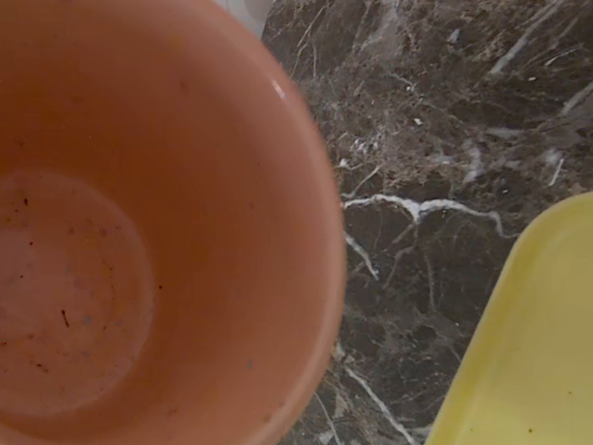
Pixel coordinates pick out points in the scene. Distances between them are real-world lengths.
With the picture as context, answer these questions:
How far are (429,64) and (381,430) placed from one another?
8.69 inches

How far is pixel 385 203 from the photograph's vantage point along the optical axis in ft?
1.277

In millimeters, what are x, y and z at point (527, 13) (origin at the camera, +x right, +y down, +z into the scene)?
(115, -102, 340)

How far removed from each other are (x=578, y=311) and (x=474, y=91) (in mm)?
138

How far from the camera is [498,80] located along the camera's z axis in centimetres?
34.3

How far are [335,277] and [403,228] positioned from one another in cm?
28.2

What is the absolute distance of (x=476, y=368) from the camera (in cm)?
29.2

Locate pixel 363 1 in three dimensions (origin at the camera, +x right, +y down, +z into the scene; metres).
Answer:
(0.046, -0.164, 0.472)

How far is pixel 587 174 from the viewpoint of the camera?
0.950 feet

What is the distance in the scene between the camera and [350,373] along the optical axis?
37.4 cm

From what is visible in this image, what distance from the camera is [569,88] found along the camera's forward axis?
308 mm

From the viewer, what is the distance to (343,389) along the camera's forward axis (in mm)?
375

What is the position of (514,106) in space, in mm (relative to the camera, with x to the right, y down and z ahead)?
(107, -55, 330)

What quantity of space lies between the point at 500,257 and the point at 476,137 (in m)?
0.070

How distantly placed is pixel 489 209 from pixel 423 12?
15.3 centimetres

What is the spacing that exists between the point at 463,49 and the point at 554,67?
64 millimetres

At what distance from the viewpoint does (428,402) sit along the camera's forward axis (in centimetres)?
32.0

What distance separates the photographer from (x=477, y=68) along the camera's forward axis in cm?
35.9
